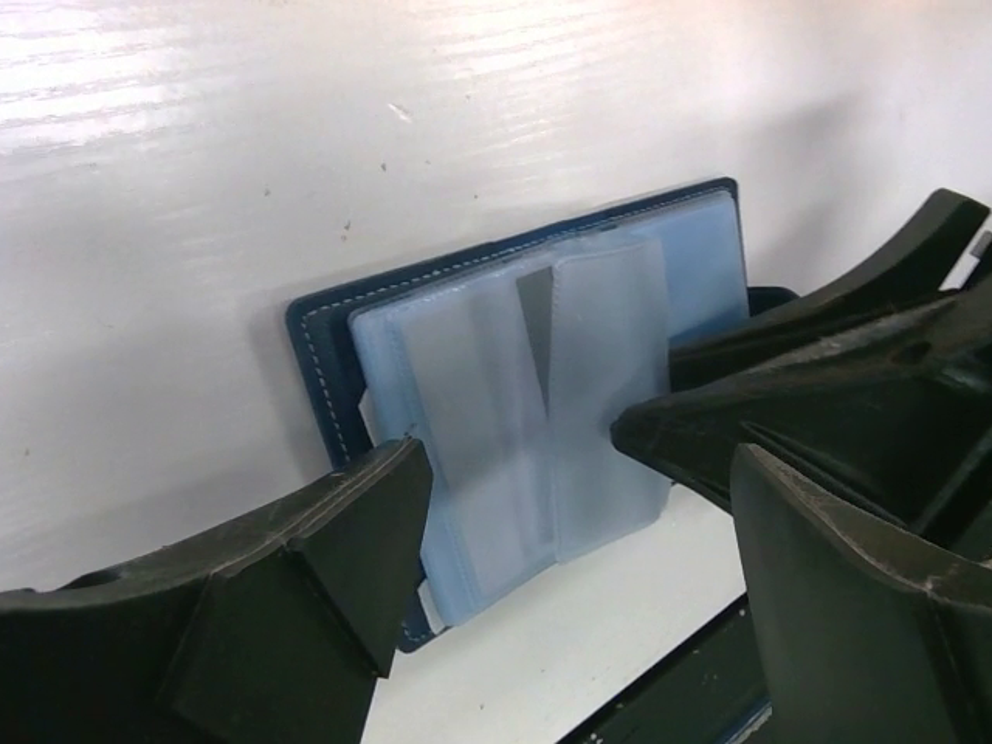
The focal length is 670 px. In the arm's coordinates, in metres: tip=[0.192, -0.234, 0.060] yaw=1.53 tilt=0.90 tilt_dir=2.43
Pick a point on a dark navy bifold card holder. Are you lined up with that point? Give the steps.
Dark navy bifold card holder: pixel (485, 349)
Where the gripper would land, going straight down: (480, 411)
Offset right in the image ≈ 0.002 m
Offset up in the image ≈ 0.016 m
Image right, in the arm's axes = (cos(yaw), sin(yaw)) = (cos(1.53), sin(1.53)) = (0.041, 0.999)
Image up, in the arm's axes = (-sin(yaw), cos(yaw)) = (-0.999, 0.041)
Move = offset right · image right + offset up · image up = 0.002 · (0.041, 0.999) + 0.016 · (-0.999, 0.041) = (-0.016, 0.003) m
Target = tip + move = (0.192, -0.234) + (-0.016, 0.003) = (0.176, -0.231) m
Distance to move = √((-0.016)² + 0.003²) = 0.016 m
Lined up (within 0.02 m)? 0.016 < 0.02, so yes
